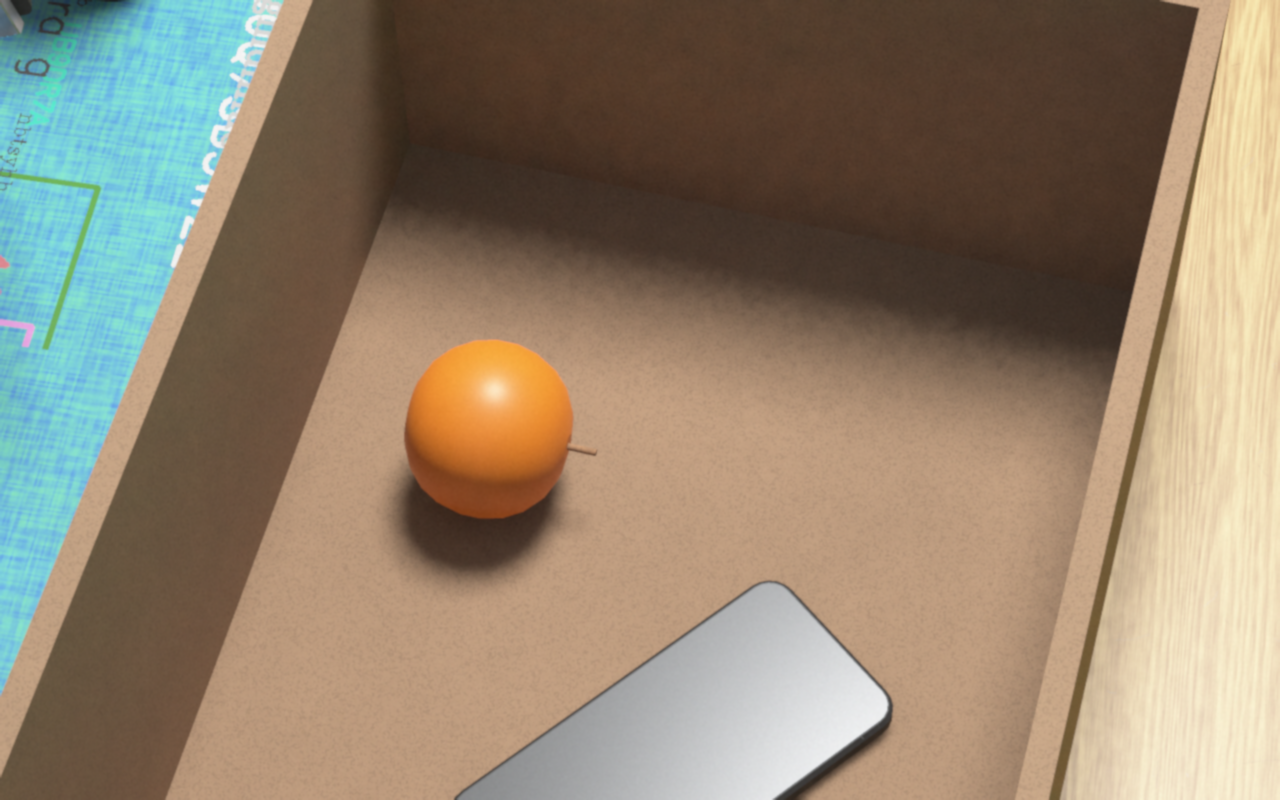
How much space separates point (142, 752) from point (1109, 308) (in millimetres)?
390

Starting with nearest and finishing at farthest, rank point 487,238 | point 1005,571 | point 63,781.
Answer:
point 63,781 < point 1005,571 < point 487,238

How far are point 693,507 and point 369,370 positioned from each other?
0.429 ft

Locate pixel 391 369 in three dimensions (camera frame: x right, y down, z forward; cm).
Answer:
(-9.0, -1.1, 128.6)

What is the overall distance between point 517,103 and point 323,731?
248mm

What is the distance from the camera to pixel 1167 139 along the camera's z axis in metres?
1.217

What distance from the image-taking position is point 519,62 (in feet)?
4.195

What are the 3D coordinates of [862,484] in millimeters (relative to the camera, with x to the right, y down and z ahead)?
(79, 30, 1256)

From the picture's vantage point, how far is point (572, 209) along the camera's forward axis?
4.337 feet

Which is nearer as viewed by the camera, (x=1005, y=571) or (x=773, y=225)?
(x=1005, y=571)

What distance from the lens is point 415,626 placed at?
1229mm

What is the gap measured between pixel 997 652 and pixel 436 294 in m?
0.248

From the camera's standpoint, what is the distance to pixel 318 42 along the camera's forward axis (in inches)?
46.55

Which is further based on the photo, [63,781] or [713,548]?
[713,548]

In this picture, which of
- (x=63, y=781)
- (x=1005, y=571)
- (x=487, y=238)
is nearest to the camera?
(x=63, y=781)

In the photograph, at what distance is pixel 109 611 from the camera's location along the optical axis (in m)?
1.085

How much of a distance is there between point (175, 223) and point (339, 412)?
10.8 cm

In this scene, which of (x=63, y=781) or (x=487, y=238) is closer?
(x=63, y=781)

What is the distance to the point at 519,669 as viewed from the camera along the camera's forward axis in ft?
3.999

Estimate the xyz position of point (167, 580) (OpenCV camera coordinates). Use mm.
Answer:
(-152, 58, 1141)

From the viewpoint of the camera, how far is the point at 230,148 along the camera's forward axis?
44.59 inches

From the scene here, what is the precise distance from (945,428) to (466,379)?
0.586 ft

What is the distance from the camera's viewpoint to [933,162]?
4.144 feet
